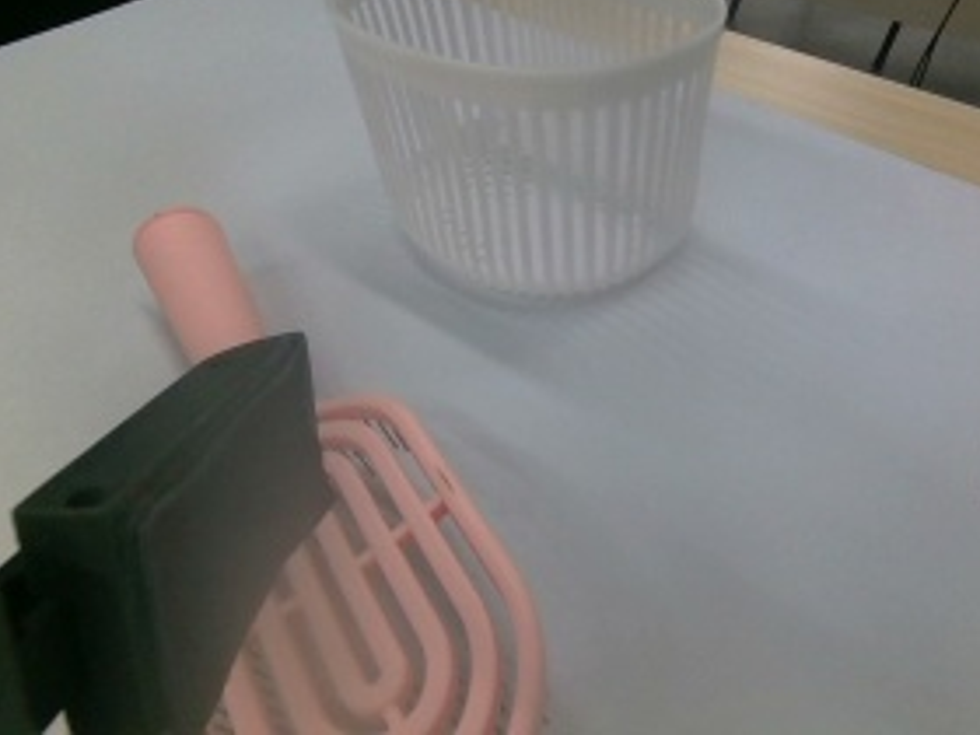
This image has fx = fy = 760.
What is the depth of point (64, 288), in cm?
29.2
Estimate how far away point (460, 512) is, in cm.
17.6
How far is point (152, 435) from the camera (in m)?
0.07
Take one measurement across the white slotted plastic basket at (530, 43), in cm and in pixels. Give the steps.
Actual span ~ 12.2 cm
Edges: (371, 146), (717, 42)
Apparent span = sqrt((717 - 371)**2 + (146 - 42)**2) = 361 px
